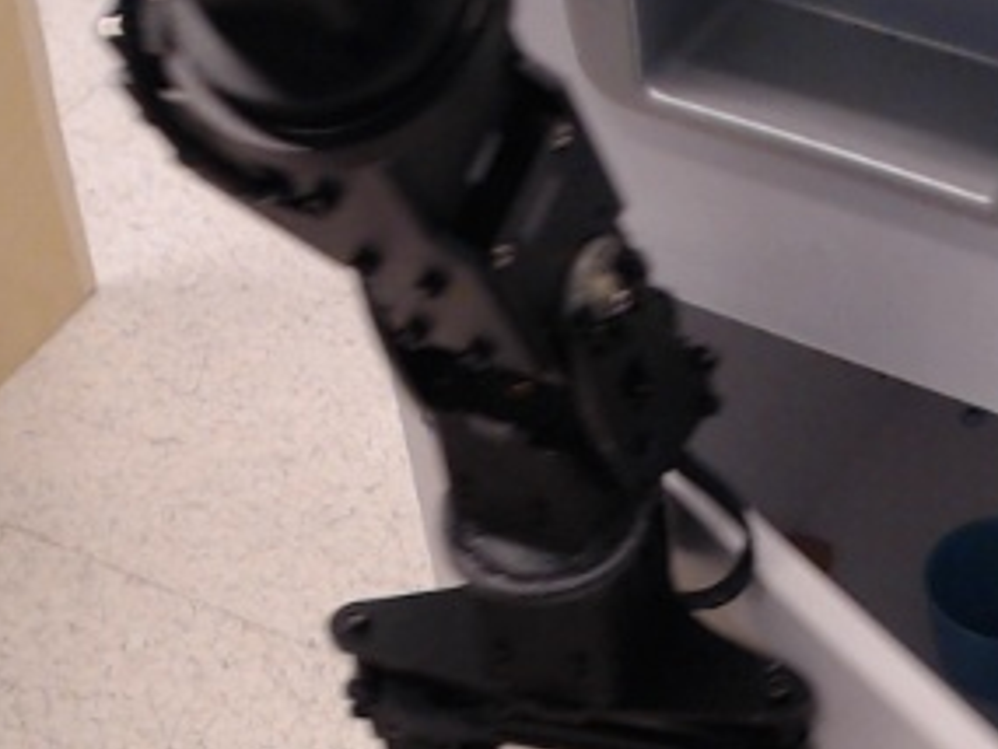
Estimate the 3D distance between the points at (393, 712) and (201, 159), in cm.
17.0
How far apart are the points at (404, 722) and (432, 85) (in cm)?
20.4
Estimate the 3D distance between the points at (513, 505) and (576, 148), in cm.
8.4
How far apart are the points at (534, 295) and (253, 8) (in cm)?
7.9
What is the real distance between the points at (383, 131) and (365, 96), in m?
0.005
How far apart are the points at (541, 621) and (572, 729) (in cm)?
4.5
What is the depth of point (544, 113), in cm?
33.1
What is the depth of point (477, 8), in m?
0.280
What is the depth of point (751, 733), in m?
0.446
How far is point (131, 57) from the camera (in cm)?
30.1
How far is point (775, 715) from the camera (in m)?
0.435
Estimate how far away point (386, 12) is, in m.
0.270
